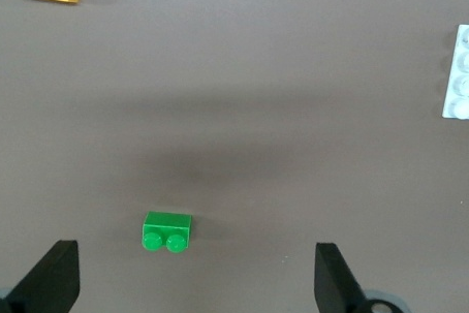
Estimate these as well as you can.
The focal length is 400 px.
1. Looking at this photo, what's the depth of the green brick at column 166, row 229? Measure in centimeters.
Somewhere near 54.2 centimeters.
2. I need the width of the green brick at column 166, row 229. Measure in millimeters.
About 45 millimeters across.
